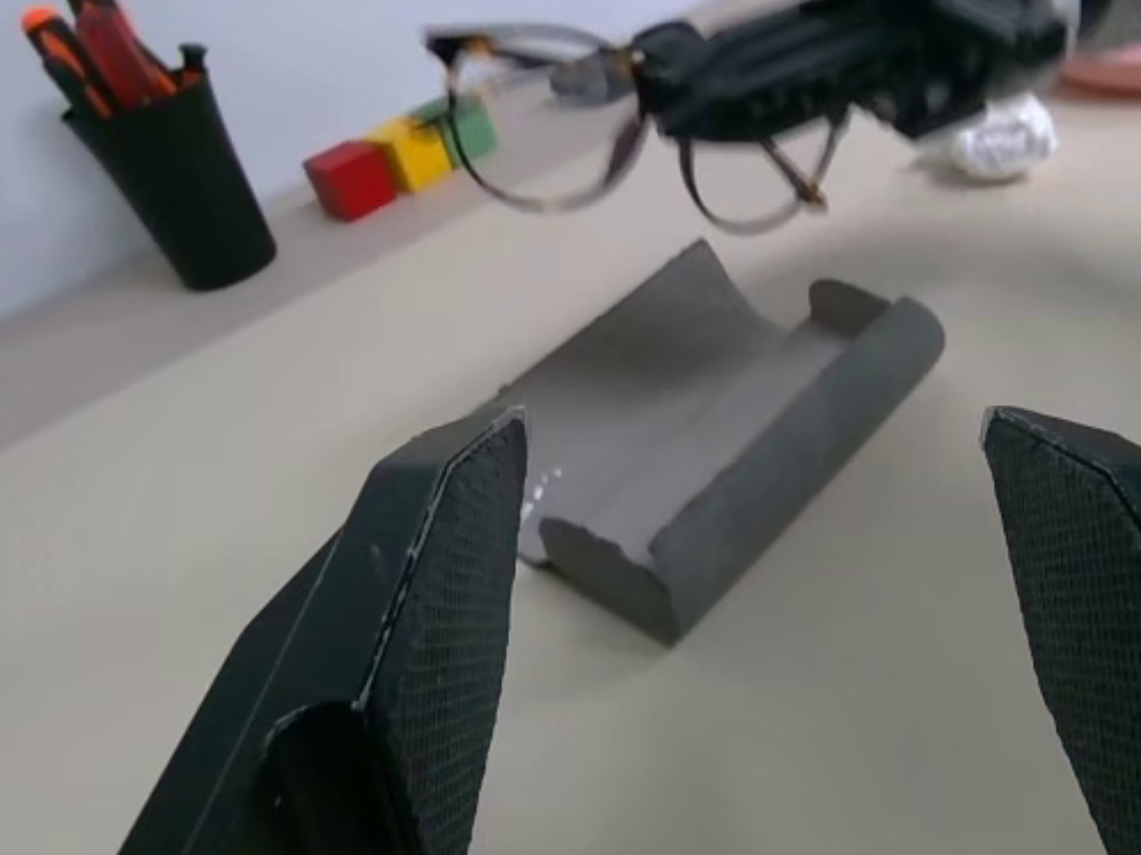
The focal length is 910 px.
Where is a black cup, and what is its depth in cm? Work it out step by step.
Pixel: (221, 216)
Edge pixels: (140, 109), (213, 288)
Size in the image = √((213 − 140)² + (288 − 109)²) = 193 px
Real size ≈ 11.1 cm
Depth = focal length × real size / size in the image = 910 × 11.1 / 193 = 52.3 cm
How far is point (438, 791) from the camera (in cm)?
6.8
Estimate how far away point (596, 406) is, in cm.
35.3
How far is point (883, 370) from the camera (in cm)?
30.8
